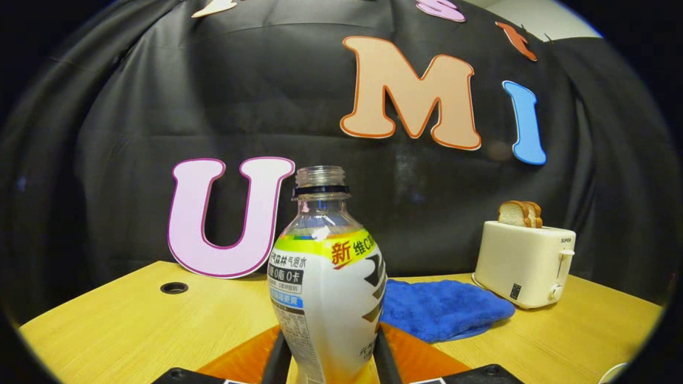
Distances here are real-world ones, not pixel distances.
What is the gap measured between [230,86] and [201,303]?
0.492m

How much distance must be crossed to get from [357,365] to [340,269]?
0.070 m

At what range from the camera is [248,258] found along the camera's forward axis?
41.3 cm

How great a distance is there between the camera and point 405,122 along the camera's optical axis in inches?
18.10

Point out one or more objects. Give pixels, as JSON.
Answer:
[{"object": "uncapped water bottle", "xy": [328, 297]}, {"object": "teacup", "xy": [613, 371]}]

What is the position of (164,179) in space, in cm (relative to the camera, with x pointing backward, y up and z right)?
(-42.5, 4.9, -39.9)

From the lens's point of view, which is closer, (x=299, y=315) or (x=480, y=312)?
(x=299, y=315)

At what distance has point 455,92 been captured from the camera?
0.468m

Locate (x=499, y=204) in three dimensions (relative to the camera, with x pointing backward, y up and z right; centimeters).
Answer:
(-48.7, -2.2, 39.0)

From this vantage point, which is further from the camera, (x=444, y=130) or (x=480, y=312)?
(x=444, y=130)

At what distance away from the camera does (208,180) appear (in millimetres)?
430

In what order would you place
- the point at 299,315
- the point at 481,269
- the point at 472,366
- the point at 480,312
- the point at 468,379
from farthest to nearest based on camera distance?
the point at 481,269 > the point at 480,312 > the point at 472,366 > the point at 299,315 > the point at 468,379

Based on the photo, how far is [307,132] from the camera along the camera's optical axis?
1.484 feet

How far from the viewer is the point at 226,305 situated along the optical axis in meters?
0.284

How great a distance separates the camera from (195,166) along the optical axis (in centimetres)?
42.8

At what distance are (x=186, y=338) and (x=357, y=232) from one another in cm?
25.8

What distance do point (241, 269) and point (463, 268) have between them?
49.8 centimetres

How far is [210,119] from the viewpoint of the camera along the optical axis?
1.428 ft
